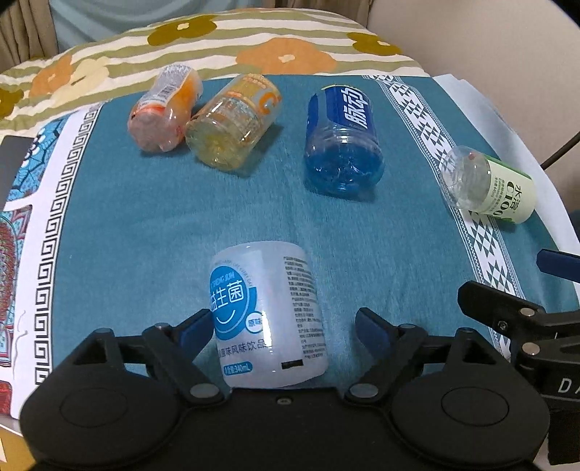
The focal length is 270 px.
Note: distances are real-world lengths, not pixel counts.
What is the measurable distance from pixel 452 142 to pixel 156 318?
0.39m

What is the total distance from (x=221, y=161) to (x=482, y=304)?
0.712ft

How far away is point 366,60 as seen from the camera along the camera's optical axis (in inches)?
25.77

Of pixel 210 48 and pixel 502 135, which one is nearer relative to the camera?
pixel 502 135

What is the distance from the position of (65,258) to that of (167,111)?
0.16 meters

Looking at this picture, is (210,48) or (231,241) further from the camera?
(210,48)

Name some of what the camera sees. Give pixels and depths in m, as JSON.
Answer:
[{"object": "yellow cup", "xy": [232, 121], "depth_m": 0.188}, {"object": "blue cup", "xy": [343, 145], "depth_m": 0.181}, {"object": "teal cloth", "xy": [145, 225], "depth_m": 0.208}, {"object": "flowered quilt", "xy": [254, 44], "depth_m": 0.660}, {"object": "orange cup", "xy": [165, 109], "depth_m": 0.195}, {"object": "blue label", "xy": [230, 302], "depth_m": 0.132}]

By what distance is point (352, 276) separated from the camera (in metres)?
0.20

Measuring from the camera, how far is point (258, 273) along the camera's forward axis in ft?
0.43

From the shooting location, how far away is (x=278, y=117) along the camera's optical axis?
0.875 ft

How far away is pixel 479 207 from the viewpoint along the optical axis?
0.21 metres

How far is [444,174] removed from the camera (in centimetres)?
25.5

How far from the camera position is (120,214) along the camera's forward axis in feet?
0.69

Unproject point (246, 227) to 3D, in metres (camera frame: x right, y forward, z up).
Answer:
(-0.030, 0.213, 0.019)

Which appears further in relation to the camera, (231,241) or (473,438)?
(231,241)

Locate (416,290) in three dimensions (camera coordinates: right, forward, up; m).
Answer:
(0.108, 0.202, -0.032)

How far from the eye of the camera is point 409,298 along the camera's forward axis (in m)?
0.20

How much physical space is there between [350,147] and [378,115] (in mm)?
155
